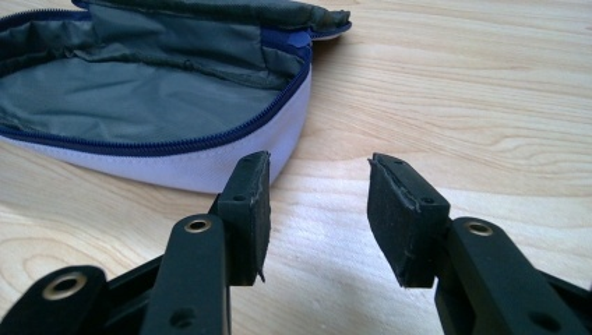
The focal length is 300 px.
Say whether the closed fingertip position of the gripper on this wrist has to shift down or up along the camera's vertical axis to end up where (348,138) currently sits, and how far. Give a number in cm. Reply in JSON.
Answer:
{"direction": "up", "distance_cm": 2.3}

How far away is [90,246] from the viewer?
0.488 ft

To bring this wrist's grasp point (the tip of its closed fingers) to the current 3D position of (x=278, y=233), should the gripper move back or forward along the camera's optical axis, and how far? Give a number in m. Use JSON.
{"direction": "forward", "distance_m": 0.033}

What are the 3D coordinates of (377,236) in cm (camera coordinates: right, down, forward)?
(2.6, 2.2, 9.5)

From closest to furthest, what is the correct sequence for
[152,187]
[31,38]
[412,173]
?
[412,173] < [152,187] < [31,38]

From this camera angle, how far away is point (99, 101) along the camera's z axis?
0.199 m

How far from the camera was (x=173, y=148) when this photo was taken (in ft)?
0.394

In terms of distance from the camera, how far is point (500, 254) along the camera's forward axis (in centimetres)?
6.0

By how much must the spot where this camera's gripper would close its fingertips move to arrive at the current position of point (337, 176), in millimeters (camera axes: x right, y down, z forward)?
(13, -2, 50)

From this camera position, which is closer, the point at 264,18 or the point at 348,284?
the point at 348,284

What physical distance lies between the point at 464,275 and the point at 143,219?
0.482 ft

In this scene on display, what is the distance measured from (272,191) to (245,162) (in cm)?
6.6

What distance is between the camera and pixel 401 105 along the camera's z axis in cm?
19.1

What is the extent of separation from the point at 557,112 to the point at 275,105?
16.9cm

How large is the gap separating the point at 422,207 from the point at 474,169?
0.108 metres

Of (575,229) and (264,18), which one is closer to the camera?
(575,229)

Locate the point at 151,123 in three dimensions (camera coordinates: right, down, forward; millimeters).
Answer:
(-86, -26, 182)

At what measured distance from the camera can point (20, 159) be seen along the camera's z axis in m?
0.187

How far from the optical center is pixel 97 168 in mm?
140

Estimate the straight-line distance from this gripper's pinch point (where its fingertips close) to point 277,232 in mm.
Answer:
45

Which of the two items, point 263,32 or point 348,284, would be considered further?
point 263,32

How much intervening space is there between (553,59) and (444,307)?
0.225 metres

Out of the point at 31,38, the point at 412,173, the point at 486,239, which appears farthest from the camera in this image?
the point at 31,38

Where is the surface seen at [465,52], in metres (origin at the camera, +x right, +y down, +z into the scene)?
(0.123, -0.083, 0.217)

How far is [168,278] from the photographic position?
55 mm

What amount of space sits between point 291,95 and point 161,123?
0.288 feet

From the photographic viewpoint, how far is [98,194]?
167 mm
